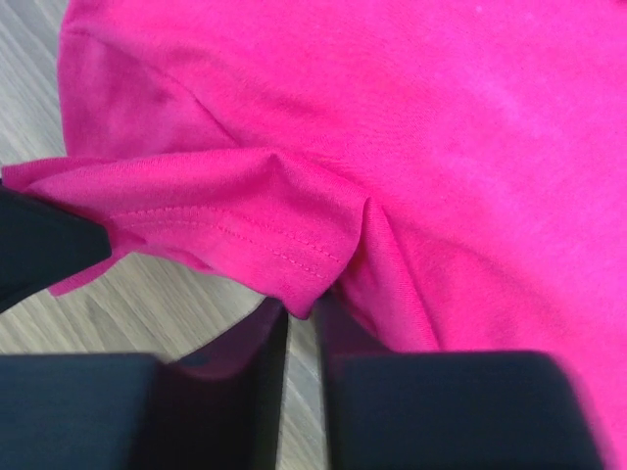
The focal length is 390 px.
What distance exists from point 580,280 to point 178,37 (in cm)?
17.0

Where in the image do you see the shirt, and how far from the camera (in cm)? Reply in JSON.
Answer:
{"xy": [392, 117], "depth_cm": 13.8}

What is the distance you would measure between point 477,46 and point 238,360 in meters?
0.125

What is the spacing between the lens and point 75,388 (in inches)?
1.28

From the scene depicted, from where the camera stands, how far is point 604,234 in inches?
5.01

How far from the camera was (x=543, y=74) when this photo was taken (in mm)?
126

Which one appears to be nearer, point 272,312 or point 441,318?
point 272,312

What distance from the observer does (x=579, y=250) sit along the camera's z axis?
129 mm

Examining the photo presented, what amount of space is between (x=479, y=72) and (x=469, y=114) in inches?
0.54

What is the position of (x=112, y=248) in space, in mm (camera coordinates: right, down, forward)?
(-70, 4, 133)

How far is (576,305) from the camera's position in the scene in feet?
0.432

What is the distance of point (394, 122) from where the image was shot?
13.8 centimetres

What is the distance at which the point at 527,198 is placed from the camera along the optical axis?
0.131 m

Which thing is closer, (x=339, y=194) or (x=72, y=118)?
(x=339, y=194)

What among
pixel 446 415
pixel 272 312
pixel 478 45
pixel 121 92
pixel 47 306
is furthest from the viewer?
pixel 47 306

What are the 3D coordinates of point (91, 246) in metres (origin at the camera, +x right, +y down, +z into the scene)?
(-0.072, 0.003, 0.123)

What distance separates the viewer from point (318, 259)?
132 millimetres

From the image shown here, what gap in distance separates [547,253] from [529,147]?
0.120ft
